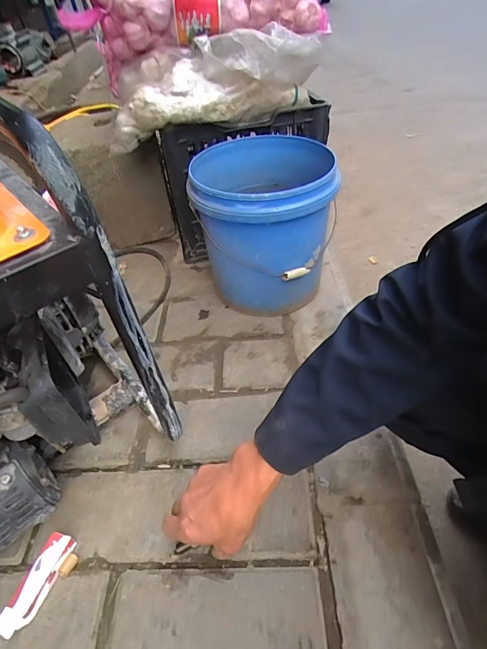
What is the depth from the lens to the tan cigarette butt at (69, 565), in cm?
47.3
